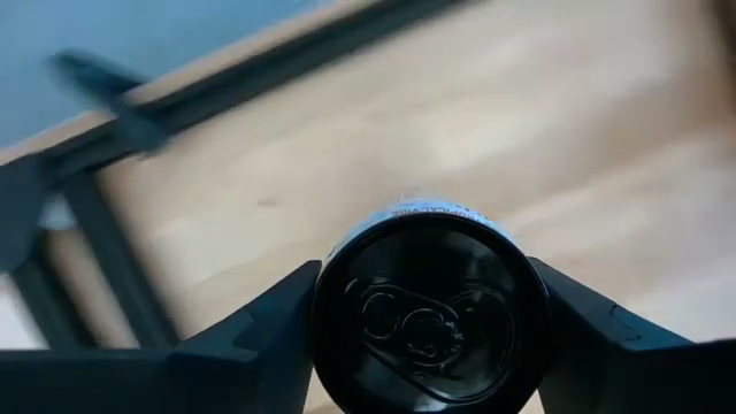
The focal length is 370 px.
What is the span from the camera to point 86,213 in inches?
9.71

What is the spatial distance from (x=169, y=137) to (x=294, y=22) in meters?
0.11

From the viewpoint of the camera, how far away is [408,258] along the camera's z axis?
0.08 meters

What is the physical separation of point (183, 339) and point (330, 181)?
159mm

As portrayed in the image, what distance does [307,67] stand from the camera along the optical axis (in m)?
0.24

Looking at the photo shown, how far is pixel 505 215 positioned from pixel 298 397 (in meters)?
0.22

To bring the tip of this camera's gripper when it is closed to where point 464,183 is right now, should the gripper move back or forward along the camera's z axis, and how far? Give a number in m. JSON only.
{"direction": "forward", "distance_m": 0.150}

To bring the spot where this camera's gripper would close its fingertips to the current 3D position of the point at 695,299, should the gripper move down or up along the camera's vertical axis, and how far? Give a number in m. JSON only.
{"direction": "down", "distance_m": 0.046}

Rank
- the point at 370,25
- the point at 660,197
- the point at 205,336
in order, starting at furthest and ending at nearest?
1. the point at 660,197
2. the point at 370,25
3. the point at 205,336

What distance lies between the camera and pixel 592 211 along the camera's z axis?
263 mm

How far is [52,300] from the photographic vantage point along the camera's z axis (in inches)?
9.80

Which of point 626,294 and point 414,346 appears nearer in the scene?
point 414,346

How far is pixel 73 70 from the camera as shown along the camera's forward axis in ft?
0.70

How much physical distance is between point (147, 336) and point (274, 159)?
15.4cm

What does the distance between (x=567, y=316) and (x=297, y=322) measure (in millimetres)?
54

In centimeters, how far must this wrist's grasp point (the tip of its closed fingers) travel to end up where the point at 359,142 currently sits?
16.2

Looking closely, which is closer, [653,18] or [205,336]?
[205,336]

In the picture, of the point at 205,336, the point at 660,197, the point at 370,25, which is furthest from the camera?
the point at 660,197

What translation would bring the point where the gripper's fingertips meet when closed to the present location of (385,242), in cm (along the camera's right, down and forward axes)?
(-0.7, -1.2, -3.0)

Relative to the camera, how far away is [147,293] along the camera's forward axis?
0.26 m

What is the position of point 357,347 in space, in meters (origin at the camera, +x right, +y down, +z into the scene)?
(-0.003, 0.029, 0.079)

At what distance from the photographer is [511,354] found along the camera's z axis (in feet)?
0.25

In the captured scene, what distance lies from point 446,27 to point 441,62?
0.077 feet

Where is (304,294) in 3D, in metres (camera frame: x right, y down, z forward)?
(-0.015, 0.018, 0.081)

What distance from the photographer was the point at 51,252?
25.1 centimetres

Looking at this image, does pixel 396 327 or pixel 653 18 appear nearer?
pixel 396 327

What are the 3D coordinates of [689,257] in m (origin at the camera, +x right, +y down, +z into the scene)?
(0.231, 0.033, 0.267)
